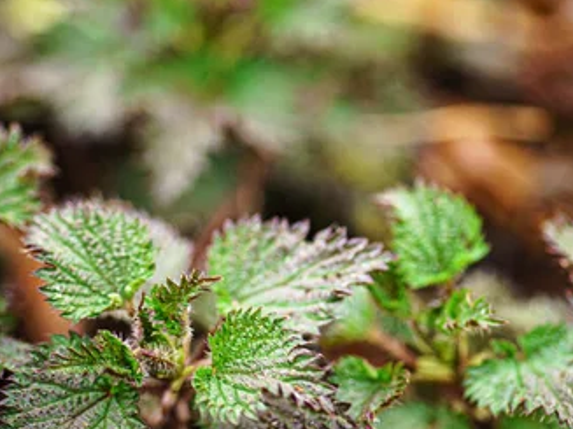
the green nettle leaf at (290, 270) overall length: 3.3 centimeters
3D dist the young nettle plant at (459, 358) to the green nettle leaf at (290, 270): 4.0 centimeters
